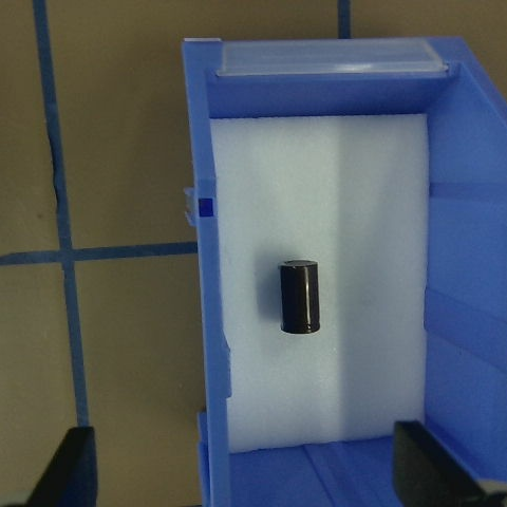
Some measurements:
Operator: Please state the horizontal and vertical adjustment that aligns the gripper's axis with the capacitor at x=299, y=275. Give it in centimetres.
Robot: Right by 6.1 cm, then up by 2.2 cm
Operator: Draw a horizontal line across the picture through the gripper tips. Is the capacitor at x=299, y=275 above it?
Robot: Yes
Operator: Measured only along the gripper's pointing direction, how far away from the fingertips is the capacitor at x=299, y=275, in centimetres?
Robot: 21.9 cm
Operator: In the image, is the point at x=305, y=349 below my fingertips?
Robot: No
